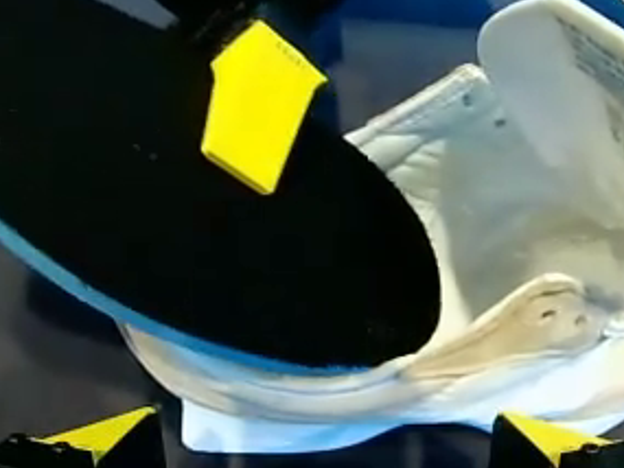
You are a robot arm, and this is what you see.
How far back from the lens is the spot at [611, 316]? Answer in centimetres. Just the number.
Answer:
10.5
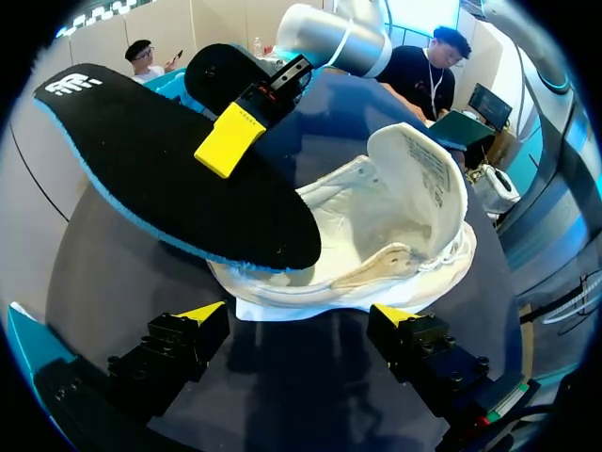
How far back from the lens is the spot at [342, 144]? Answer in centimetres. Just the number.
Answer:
34.1
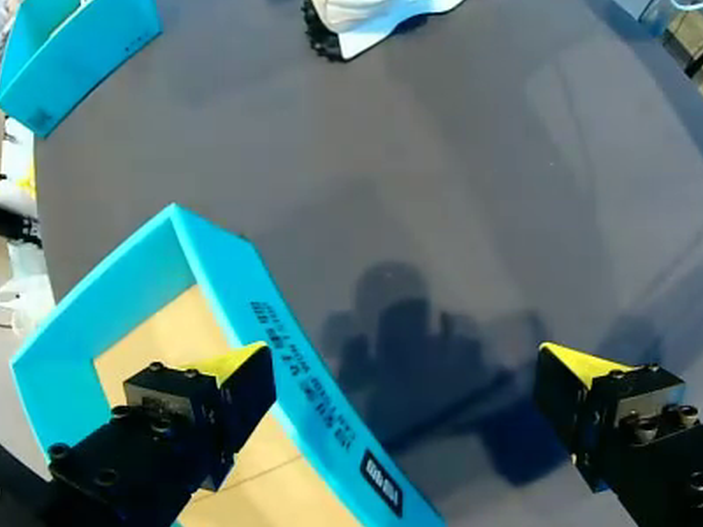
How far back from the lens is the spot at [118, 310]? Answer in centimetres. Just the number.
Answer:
32.4
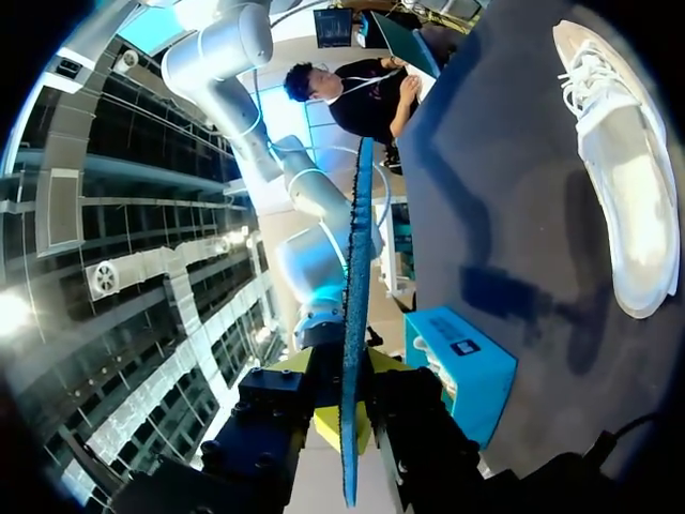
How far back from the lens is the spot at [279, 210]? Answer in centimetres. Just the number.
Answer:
224.1
